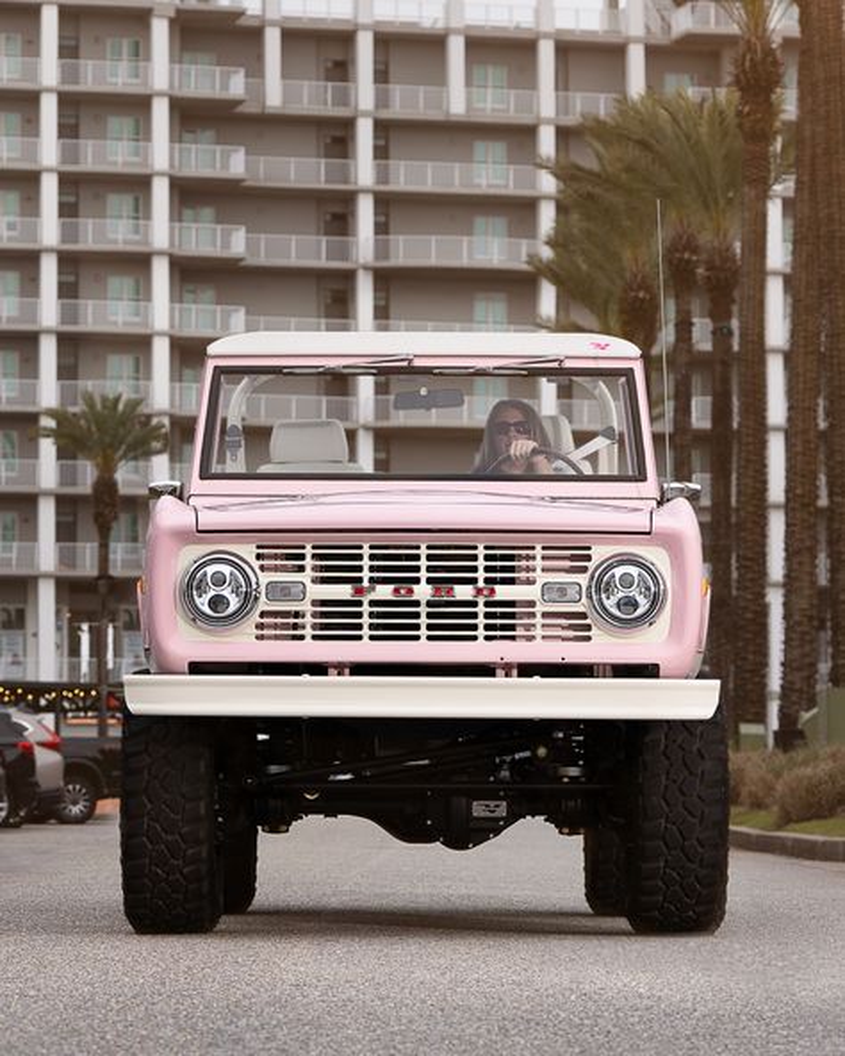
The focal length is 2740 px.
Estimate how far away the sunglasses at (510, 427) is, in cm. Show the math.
Endpoints: (495, 429), (529, 427)
Real size ≈ 16.5 cm
Apparent size = √((529 - 495)² + (429 - 427)²) = 34 px
Distance from the camera = focal length · real size / apparent size = 2740 · 16.5 / 34 = 1329.7 cm
